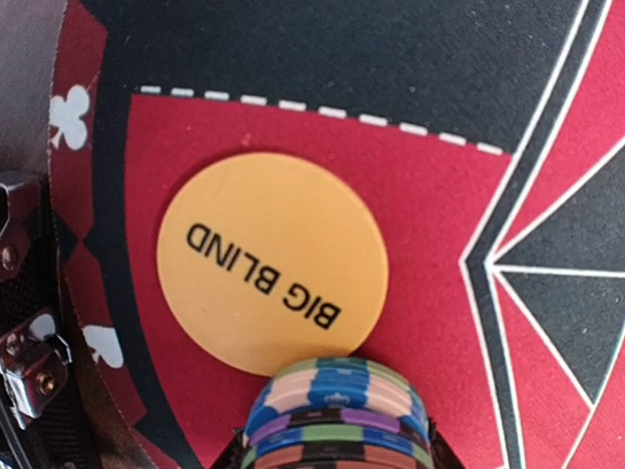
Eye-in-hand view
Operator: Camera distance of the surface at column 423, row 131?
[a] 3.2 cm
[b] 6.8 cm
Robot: [b]
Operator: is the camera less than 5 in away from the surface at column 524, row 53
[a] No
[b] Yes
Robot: [b]
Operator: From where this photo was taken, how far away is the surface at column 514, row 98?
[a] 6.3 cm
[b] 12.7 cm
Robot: [a]
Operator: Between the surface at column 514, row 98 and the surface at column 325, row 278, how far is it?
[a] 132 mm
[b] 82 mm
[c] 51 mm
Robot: [c]
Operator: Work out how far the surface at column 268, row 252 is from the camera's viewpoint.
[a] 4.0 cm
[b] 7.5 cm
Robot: [b]
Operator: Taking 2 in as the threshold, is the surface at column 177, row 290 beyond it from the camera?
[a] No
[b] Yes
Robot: [b]
